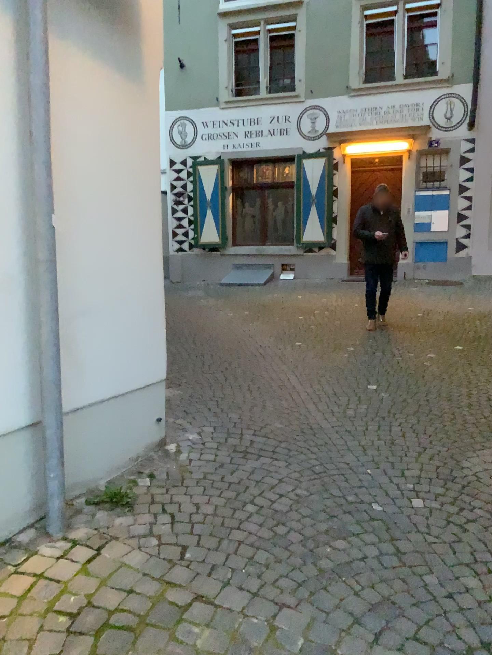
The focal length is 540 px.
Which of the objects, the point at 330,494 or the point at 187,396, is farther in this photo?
the point at 187,396

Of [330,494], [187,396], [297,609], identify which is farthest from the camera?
[187,396]

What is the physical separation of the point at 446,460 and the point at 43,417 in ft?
7.09

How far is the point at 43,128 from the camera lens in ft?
6.77

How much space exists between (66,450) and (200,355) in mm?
2607

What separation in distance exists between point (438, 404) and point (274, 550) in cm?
219

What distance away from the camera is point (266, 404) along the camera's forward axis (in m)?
3.92

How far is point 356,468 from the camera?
9.77 ft

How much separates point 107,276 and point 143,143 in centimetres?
72

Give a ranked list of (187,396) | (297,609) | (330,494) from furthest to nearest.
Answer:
(187,396)
(330,494)
(297,609)

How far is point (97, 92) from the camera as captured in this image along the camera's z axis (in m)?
2.45

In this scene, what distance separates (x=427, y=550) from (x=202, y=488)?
104 cm

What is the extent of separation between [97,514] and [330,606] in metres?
1.03

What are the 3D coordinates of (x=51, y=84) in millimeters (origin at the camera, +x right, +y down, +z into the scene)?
(-775, -945, 2174)

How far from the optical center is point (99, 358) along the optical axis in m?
2.59

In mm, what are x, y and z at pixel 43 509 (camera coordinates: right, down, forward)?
(-806, 757, 2176)

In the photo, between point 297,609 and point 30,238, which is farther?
point 30,238

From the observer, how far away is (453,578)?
2059 millimetres

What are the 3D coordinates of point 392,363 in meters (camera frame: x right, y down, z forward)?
(1.34, 0.39, 4.93)

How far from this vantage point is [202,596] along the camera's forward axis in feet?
6.10

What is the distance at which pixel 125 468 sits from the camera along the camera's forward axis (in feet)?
9.06

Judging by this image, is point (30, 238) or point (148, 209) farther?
point (148, 209)

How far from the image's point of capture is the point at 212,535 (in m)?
2.23
